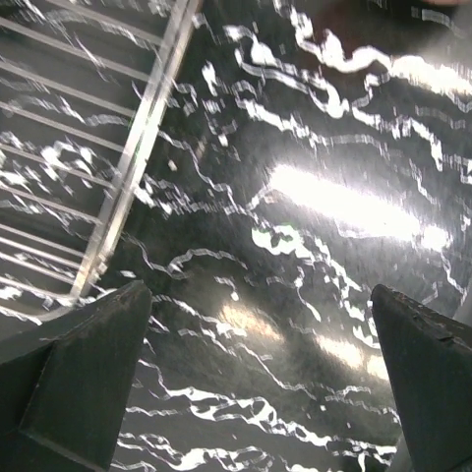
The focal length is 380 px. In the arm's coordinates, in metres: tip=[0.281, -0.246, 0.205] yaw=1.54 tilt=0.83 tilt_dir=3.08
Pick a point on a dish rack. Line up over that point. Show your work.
Dish rack: pixel (61, 84)
Spot straight below the gripper: (254, 253)
Offset right in the picture ≈ -0.166 m
Offset up in the picture ≈ 0.141 m
Picture right, in the arm's axes = (cos(yaw), sin(yaw)) = (cos(1.54), sin(1.54)) = (0.031, 1.000)
Picture up, in the arm's axes = (-sin(yaw), cos(yaw)) = (-1.000, 0.031)
Move = offset right * picture right + offset up * picture up = -0.166 * (0.031, 1.000) + 0.141 * (-1.000, 0.031) = (-0.146, -0.162) m
New position = tip + move = (0.281, -0.246) + (-0.146, -0.162) = (0.135, -0.408) m
Distance to move = sqrt((-0.146)^2 + (-0.162)^2) = 0.218 m
Lined up already (within 0.02 m)? 0.218 >= 0.02, so no
